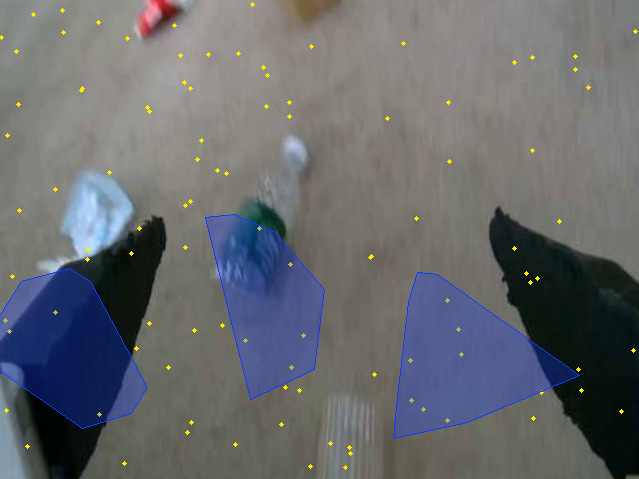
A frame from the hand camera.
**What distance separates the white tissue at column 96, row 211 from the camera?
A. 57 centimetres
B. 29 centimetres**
A. 57 centimetres

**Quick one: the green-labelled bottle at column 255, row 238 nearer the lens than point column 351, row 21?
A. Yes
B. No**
A. Yes

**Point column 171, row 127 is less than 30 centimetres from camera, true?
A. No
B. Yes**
A. No

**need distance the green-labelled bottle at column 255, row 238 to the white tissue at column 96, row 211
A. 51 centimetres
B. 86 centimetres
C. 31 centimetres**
C. 31 centimetres

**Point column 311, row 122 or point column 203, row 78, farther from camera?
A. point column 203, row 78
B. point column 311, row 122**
A. point column 203, row 78

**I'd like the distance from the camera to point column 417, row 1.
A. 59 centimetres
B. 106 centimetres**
A. 59 centimetres

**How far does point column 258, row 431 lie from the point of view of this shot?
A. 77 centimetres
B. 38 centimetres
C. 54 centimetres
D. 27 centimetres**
B. 38 centimetres

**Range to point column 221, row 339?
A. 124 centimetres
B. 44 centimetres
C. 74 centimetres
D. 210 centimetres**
B. 44 centimetres

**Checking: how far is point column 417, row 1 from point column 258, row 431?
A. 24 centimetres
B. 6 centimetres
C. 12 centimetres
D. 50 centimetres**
D. 50 centimetres

